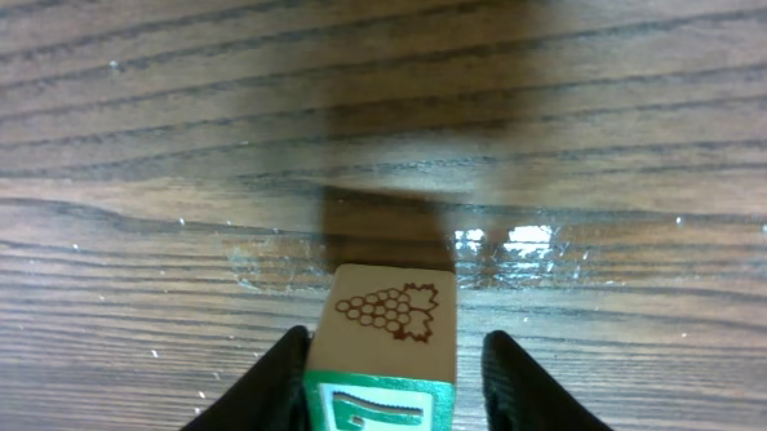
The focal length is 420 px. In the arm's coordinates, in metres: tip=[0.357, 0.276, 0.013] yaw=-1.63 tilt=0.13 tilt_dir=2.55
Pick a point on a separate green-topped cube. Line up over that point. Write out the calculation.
Separate green-topped cube: pixel (380, 377)
Spot straight below the gripper: (408, 350)
Gap right in the picture ≈ -0.005 m
Gap up in the picture ≈ 0.010 m, ignoring height (the point only appears below the landing spot because of the viewpoint)
Picture right, in the arm's axes = (cos(yaw), sin(yaw)) = (cos(-1.63), sin(-1.63)) = (-0.059, -0.998)
Picture up, in the arm's axes = (-sin(yaw), cos(yaw)) = (0.998, -0.059)
Move = gap right × picture right + gap up × picture up = -0.005 × (-0.059, -0.998) + 0.010 × (0.998, -0.059) = (0.010, 0.004) m
New position = tip + move = (0.357, 0.276) + (0.010, 0.004) = (0.367, 0.280) m
Length of the move = √(0.010² + 0.004²) = 0.011 m
Lined up to begin with (within 0.02 m)? 0.011 < 0.02, so yes
